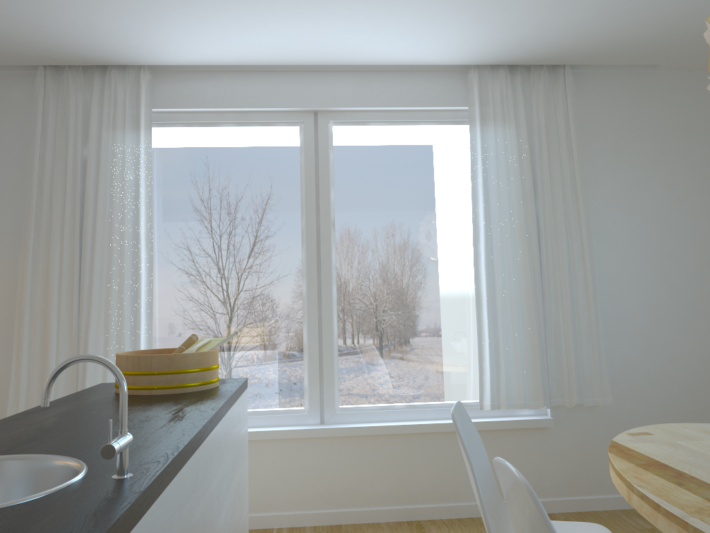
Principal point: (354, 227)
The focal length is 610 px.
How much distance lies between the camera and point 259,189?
3.82 metres

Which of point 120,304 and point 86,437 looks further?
point 120,304

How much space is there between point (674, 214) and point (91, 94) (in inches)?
145

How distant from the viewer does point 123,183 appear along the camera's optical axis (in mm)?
3593

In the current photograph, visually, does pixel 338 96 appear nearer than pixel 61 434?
No

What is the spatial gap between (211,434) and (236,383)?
2.43ft

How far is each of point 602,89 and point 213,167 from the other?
2.53 metres

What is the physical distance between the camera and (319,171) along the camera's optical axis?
3.83 m

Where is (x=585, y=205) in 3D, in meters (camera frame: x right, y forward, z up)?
(1.42, 3.79, 0.14)

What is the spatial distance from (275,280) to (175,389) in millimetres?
1625

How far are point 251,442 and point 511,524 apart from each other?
6.01 ft

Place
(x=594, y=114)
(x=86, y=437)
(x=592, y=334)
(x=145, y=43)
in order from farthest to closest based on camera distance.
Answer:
1. (x=594, y=114)
2. (x=592, y=334)
3. (x=145, y=43)
4. (x=86, y=437)

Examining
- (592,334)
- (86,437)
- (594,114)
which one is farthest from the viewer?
(594,114)

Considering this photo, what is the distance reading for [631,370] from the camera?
374 cm

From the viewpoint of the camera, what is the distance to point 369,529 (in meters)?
3.41

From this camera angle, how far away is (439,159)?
3.93 metres

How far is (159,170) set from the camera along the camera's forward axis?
3.80 metres

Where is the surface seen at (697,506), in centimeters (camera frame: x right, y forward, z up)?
(84, 150, -68)

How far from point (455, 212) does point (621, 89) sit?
1.35 m

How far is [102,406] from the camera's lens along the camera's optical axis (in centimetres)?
191

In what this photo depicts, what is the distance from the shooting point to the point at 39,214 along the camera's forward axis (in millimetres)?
3568

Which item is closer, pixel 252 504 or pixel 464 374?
pixel 252 504

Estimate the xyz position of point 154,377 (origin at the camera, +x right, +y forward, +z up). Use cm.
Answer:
(-70, 215, -52)
